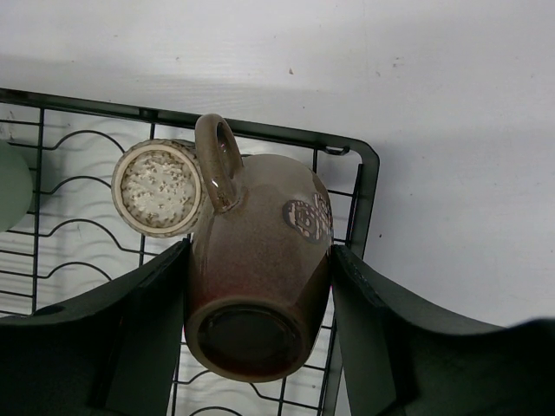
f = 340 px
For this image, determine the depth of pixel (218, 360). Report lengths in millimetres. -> That's 116 millimetres.
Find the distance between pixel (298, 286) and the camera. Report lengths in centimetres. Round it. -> 11 centimetres, roughly.
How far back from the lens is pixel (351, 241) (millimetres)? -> Maybe 265 millimetres.
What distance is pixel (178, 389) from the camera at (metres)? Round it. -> 0.29 metres.
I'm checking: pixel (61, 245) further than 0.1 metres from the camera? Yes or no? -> yes
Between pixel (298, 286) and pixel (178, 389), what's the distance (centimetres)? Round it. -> Just about 24 centimetres.
